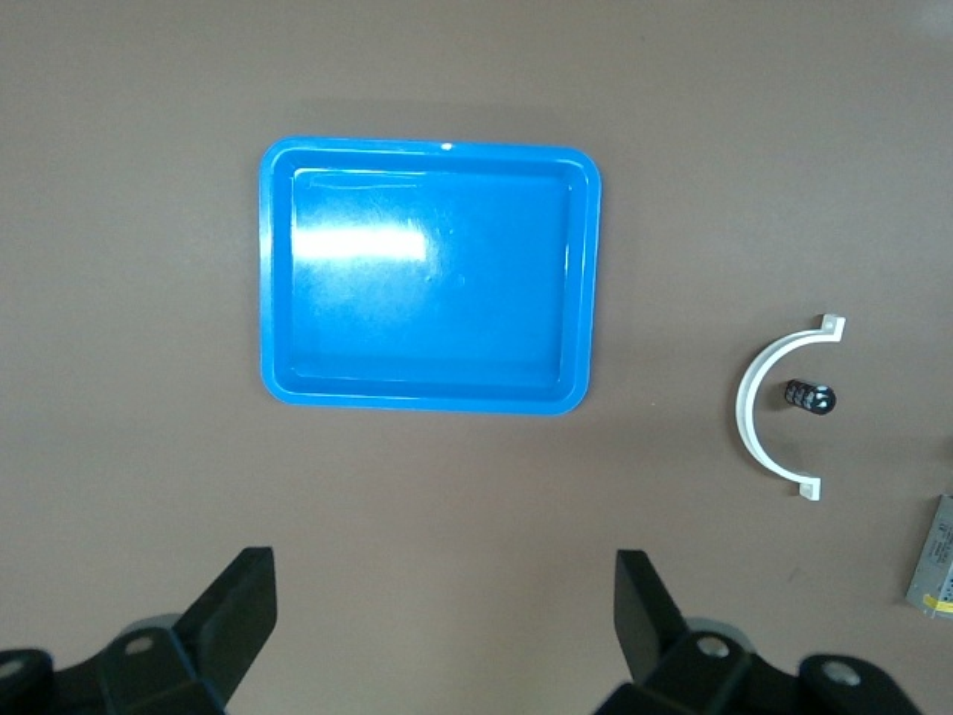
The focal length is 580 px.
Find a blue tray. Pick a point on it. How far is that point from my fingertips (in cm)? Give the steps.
Where the fingertips would meet: pixel (444, 582), depth ~ 16.4 cm
Blue tray: pixel (428, 267), depth ~ 59.8 cm
Ahead = object depth - fingertip depth = 59.8 - 16.4 = 43.4 cm
Right of the fingertips ~ -4.5 cm
Down from the fingertips ~ -16.2 cm
Total distance = sqrt(ahead**2 + right**2 + down**2) = sqrt(43.4**2 + (-4.5)**2 + (-16.2)**2) = 46.5 cm
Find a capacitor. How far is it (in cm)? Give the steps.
Pixel: (815, 398)
Opposite edges: (784, 392), (835, 402)
Size in the image = sqrt((835 - 784)**2 + (402 - 392)**2) = 52 px
Actual size ~ 5.0 cm
Distance from the camera = focal length * actual size / size in the image = 580 * 5.0 / 52 = 55.8 cm
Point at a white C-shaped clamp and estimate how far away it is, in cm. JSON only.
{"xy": [831, 323], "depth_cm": 59.2}
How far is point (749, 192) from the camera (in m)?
0.592
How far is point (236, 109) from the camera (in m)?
0.576
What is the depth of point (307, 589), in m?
0.645
